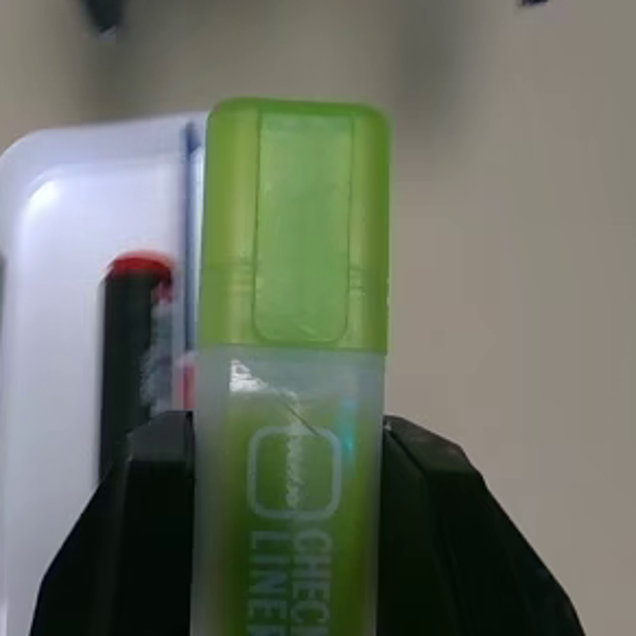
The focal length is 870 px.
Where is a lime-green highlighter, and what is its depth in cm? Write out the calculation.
Location: (285, 411)
Edges: (195, 439), (381, 444)
Apparent size = √((381 − 195)² + (444 − 439)²) = 186 px
Physical size ≈ 2.3 cm
Distance = focal length × physical size / apparent size = 870 × 2.3 / 186 = 10.8 cm
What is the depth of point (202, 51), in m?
0.228
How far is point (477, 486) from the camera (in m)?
0.099
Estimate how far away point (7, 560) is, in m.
0.189
